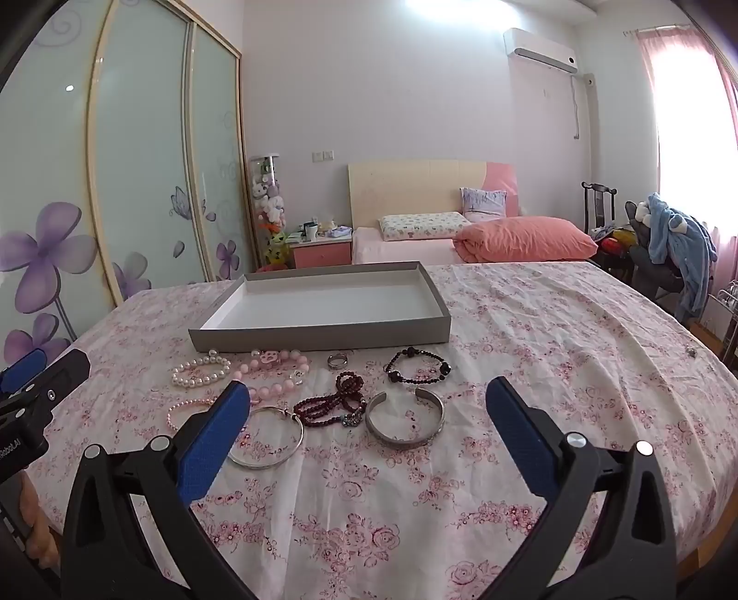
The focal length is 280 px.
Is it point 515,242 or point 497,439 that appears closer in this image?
point 497,439

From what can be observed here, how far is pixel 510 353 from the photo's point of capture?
0.939ft

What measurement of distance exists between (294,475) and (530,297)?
41.3 cm

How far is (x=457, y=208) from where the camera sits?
223.6cm

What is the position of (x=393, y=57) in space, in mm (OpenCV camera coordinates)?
(210, -2037, 1750)

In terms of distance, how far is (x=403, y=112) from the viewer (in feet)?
6.469

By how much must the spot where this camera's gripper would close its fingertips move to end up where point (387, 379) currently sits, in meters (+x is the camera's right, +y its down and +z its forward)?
(0.018, 0.041, 0.142)

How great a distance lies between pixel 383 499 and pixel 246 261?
2.300 meters

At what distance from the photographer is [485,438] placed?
191 mm

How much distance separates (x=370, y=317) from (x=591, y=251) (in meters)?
1.383

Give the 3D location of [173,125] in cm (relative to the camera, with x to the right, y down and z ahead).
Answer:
(-107.6, -96.3, 107.3)

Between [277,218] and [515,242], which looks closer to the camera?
[515,242]

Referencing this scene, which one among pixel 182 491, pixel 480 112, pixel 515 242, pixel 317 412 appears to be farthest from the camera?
pixel 480 112

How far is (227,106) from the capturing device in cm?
163.6

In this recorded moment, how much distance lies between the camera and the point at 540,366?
25.5 cm

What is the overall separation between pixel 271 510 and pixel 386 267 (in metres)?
0.412

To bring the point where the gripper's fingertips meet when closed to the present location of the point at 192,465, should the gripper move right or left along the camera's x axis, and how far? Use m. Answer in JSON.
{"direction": "left", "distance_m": 0.050}

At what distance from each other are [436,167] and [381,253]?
3.376 ft

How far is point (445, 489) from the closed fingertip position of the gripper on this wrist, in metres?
0.107

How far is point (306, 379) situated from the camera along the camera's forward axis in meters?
0.277

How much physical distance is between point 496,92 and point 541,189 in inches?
40.36

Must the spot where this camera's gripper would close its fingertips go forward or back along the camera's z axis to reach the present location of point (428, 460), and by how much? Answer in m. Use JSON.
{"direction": "forward", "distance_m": 0.054}

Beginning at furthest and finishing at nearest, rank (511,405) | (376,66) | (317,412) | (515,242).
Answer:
(376,66) → (515,242) → (317,412) → (511,405)

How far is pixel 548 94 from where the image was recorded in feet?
5.981

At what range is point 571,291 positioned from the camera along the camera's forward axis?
0.399 m

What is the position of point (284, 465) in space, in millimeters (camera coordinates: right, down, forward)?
(-63, 125, 183)

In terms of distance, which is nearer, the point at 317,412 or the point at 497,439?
the point at 497,439
